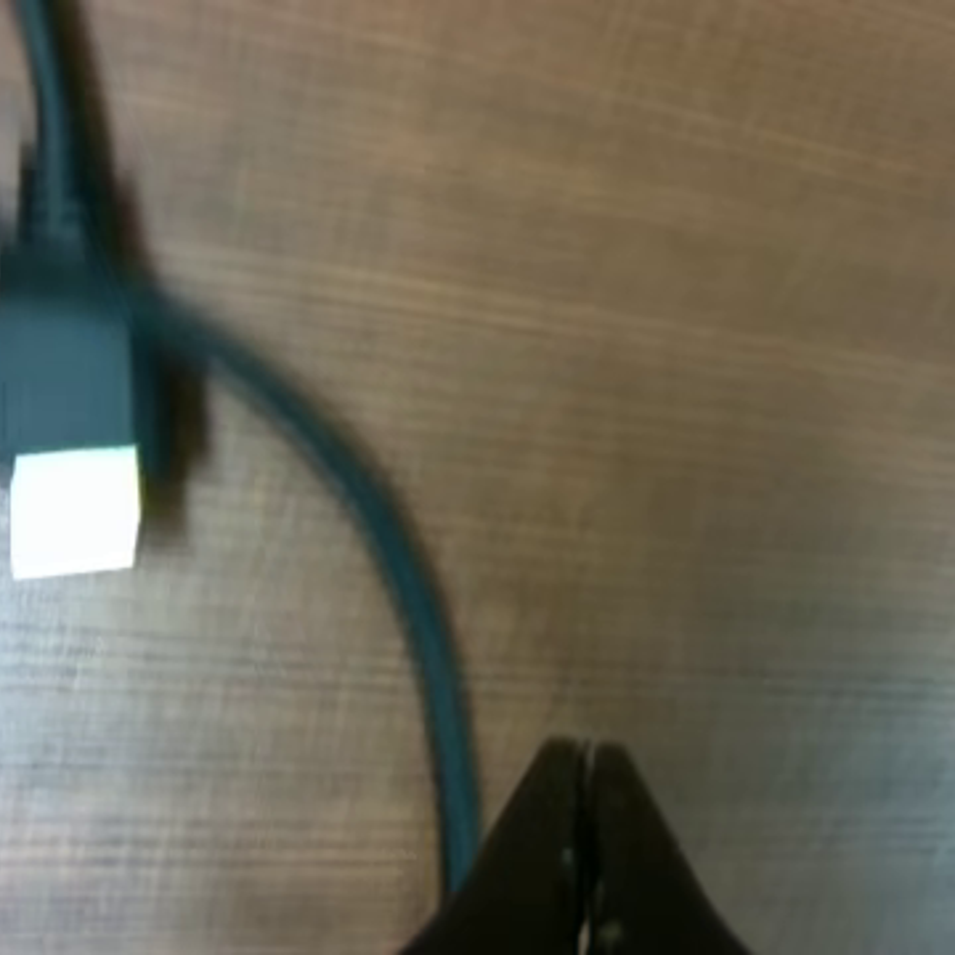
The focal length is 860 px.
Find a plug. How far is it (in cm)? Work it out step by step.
Position in the image: (72, 439)
Endpoints: (71, 250), (71, 571)
Span in pixels = 571 - 250 = 321 px
Physical span ≈ 4.2 cm
Distance from the camera = focal length × physical span / span in pixels = 860 × 4.2 / 321 = 11.3 cm
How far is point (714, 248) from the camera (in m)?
0.145
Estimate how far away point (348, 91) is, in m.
0.130
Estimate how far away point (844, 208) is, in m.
0.153
